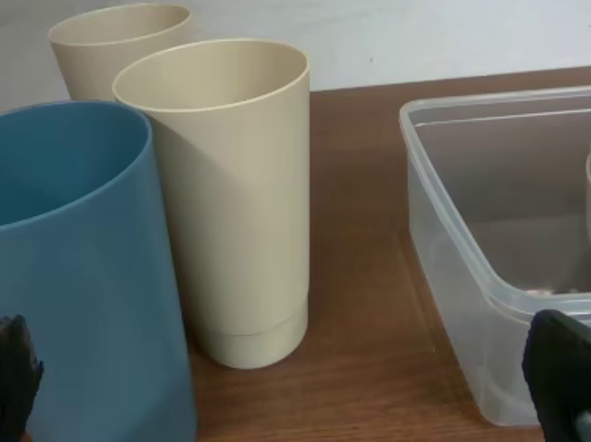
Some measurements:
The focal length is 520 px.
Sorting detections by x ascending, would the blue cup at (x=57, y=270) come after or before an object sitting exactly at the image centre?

before

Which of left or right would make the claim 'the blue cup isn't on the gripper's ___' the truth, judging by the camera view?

right

